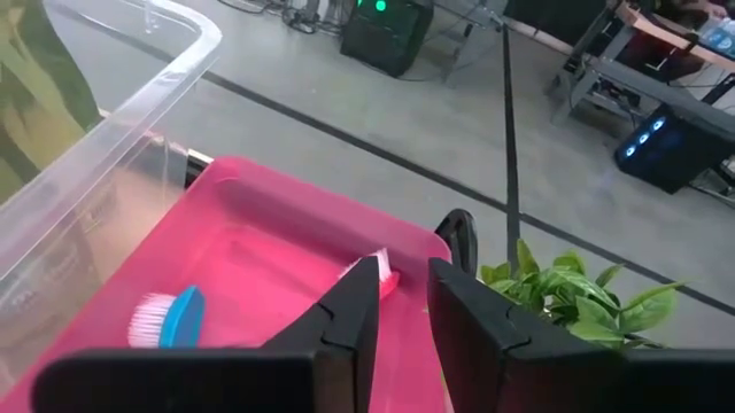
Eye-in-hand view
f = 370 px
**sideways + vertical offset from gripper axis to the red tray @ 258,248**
The gripper should go 0.101 m left and 0.085 m down.

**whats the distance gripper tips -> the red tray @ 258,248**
That's about 0.227 m.

